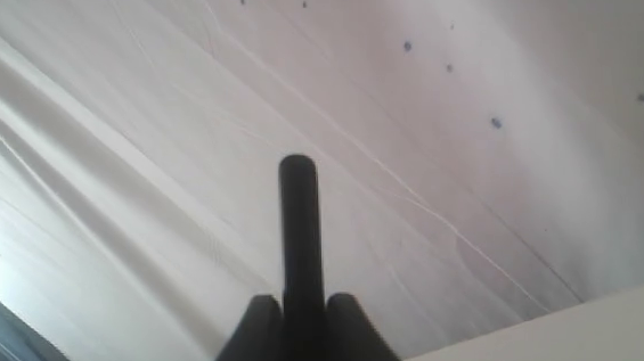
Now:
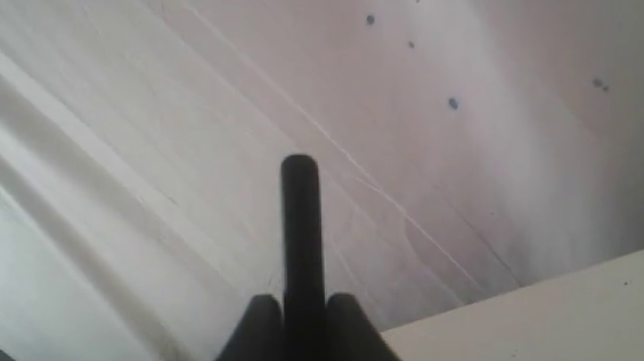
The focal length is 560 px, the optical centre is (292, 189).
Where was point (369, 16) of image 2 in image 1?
[406, 43]
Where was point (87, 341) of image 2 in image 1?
[157, 357]
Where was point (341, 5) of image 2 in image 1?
[378, 34]
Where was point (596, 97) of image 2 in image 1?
[643, 112]
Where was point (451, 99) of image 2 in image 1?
[494, 119]
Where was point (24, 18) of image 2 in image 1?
[87, 61]
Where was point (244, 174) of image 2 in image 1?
hidden
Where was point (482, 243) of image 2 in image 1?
[537, 259]
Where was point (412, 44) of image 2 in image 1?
[450, 68]
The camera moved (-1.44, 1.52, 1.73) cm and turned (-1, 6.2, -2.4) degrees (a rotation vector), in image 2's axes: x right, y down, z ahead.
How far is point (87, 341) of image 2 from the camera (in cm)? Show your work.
In image 1: (157, 357)
Lens distortion: small
Without the rotation = (157, 357) rotated by (1, -6.2, 2.4) degrees = (85, 345)
Parallax in y = 345 − 341 = 4 px, too small to triangulate
Estimated depth ≈ 150.4 cm
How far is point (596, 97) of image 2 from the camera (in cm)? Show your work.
In image 1: (643, 112)
Lens distortion: small
Without the rotation = (643, 112) rotated by (1, -6.2, 2.4) degrees = (567, 120)
Parallax in x = 567 − 596 = -29 px
Pixels from centre = 567 − 292 = 275 px
Depth = (focal length × move right − pixels from centre × move ahead) ÷ parallax = (560 × (-1.44) − 275 × 1.73) ÷ (-29) = (-806.4 − 475.75) ÷ (-29) = -1282.15 ÷ (-29) = 44.2 cm
